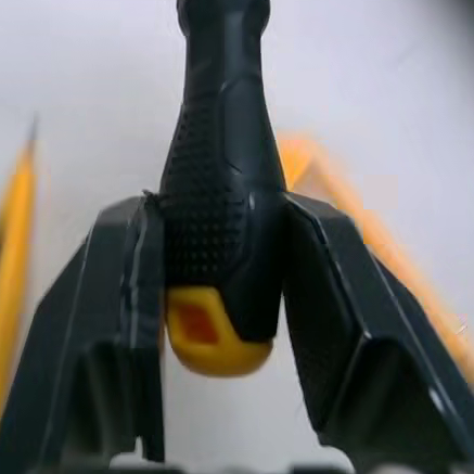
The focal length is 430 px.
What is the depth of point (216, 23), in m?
0.09
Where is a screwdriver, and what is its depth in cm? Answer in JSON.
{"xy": [222, 180], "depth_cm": 7.9}
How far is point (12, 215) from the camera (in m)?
0.15
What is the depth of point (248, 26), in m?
0.09
